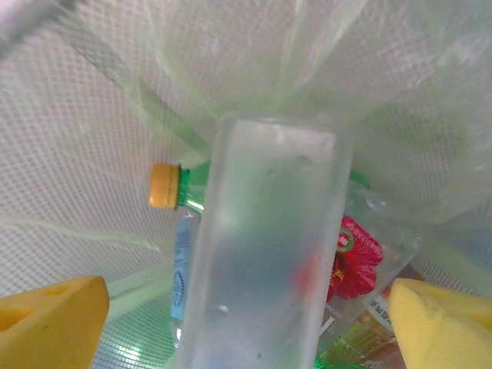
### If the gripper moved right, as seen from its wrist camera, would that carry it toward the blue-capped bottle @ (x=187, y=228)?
No.

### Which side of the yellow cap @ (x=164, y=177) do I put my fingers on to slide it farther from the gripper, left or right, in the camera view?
Right.

